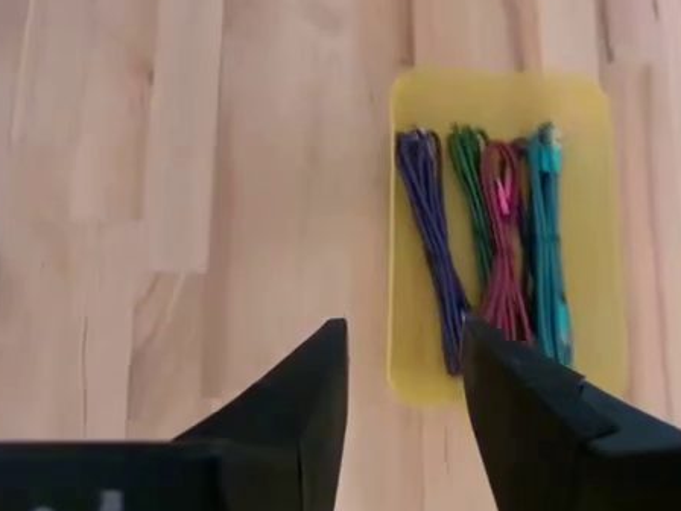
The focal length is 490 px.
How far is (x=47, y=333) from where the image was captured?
0.32m

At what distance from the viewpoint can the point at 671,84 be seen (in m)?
0.35

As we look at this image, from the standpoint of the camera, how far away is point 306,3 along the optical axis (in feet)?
1.18

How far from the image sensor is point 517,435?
0.251 ft

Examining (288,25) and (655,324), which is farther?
(288,25)

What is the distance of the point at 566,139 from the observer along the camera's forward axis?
338mm

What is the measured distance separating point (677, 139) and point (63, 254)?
1.407ft

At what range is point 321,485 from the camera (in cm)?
7.1

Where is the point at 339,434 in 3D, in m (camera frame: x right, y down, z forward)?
(0.000, 0.032, 0.087)

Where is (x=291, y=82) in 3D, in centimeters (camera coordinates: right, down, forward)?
(-3.4, -12.1, 34.7)

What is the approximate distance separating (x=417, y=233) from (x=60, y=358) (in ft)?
0.79

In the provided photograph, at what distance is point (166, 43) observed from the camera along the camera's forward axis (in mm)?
354

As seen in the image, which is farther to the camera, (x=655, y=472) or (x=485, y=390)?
(x=485, y=390)

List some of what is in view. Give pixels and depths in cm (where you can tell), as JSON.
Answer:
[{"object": "purple-blue cable", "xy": [429, 241]}, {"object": "short coloured USB-C cables", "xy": [482, 241]}, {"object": "small yellow plastic tray", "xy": [584, 158], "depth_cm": 33.6}, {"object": "teal cable", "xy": [549, 241]}, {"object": "green cable", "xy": [476, 187]}]

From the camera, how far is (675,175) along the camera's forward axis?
13.14 inches

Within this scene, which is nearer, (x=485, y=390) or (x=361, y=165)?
(x=485, y=390)

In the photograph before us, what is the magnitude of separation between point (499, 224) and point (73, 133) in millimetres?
291

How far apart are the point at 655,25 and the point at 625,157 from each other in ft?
0.36
